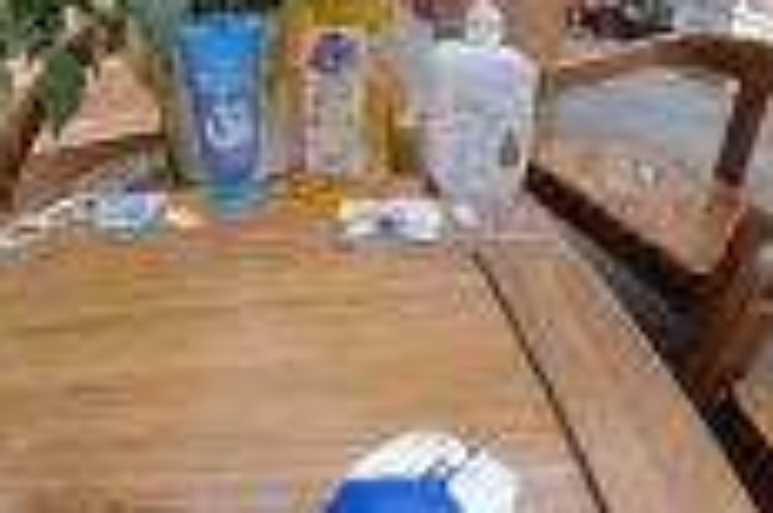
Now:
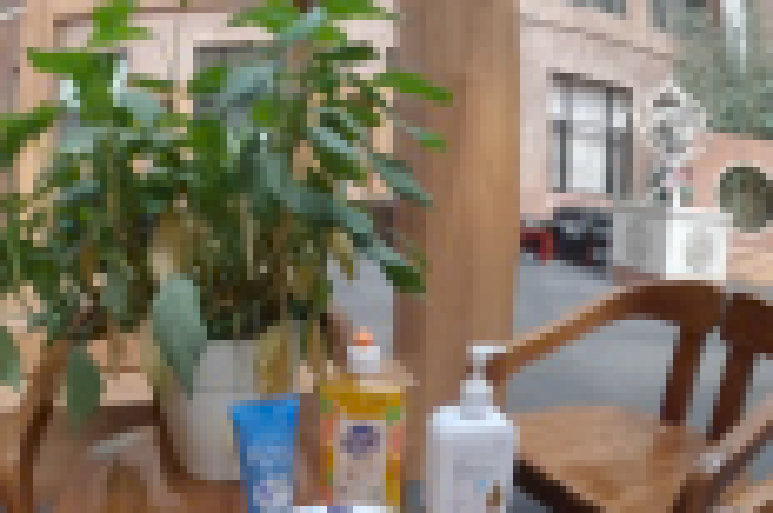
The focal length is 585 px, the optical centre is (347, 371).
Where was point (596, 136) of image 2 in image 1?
out of view
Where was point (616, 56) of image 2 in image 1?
out of view
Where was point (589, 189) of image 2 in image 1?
out of view
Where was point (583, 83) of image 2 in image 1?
out of view
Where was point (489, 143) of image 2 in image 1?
out of view
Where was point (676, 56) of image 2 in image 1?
out of view
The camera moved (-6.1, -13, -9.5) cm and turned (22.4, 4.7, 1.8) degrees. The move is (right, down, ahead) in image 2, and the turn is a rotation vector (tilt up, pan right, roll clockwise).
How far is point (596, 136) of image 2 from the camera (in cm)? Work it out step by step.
Match in image 1: out of view, so can't triangulate
Depth by eye: about 680.3 cm
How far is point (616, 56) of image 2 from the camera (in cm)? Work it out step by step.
Match in image 1: out of view, so can't triangulate
Depth by eye: about 638.7 cm
